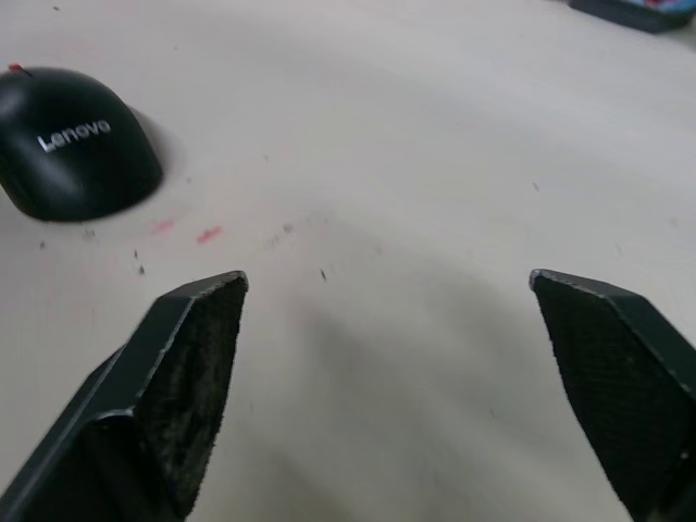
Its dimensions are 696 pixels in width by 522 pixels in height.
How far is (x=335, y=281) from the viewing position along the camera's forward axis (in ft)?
0.533

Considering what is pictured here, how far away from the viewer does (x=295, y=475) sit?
4.13 inches

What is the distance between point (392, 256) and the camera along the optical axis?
0.173m

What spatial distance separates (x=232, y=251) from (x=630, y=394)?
0.140 meters

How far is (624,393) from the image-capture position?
6.9 centimetres

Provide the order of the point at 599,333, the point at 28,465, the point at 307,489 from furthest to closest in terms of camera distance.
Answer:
the point at 307,489 > the point at 599,333 > the point at 28,465

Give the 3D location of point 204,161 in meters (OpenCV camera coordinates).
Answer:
(-0.070, -0.048, 0.213)

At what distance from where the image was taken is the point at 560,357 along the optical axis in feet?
0.294

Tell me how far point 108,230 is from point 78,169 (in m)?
0.027

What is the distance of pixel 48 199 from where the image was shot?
172mm

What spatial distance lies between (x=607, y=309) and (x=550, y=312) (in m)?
0.020

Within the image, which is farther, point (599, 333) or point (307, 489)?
point (307, 489)

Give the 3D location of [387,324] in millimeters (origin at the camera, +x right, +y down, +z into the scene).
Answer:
(15, 23, 148)

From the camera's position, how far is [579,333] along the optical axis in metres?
0.081

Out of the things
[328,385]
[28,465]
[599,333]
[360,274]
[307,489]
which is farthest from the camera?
[360,274]

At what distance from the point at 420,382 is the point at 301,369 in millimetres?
37

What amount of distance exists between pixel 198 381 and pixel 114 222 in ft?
0.442

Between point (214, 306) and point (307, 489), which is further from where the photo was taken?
point (307, 489)

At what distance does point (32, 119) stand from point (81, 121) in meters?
0.017

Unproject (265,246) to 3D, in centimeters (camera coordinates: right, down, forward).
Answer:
(-3.2, -0.5, 17.4)

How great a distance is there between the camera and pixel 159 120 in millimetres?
236

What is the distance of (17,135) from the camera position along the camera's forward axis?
171mm

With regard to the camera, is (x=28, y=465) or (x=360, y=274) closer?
(x=28, y=465)
